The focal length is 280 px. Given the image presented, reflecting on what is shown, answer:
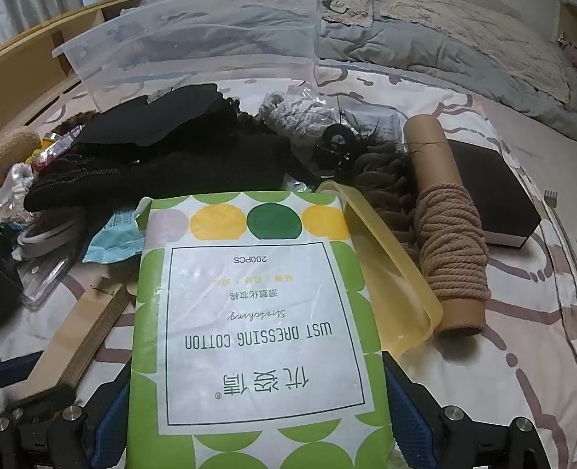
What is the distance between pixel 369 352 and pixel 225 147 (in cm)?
17.5

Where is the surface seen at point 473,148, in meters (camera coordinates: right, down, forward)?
(0.205, -0.102, 0.259)

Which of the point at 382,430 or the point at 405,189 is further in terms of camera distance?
the point at 405,189

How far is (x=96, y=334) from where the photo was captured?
0.156 meters

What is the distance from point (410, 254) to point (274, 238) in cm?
13.3

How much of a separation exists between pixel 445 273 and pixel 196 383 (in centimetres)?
16.0

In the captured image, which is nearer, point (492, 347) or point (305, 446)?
point (305, 446)

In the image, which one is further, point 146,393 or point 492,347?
point 492,347

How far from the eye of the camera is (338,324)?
0.091 m

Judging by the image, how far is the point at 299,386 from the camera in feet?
0.250

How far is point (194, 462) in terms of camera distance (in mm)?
58

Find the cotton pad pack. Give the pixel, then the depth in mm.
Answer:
(256, 342), 82 mm

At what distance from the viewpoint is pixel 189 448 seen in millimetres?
60

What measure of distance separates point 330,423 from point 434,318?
102 millimetres

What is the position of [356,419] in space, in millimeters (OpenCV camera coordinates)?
(23, 56, 73)

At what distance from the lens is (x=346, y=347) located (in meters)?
0.087

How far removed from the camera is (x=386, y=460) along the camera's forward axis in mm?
66

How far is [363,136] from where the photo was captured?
0.859 ft
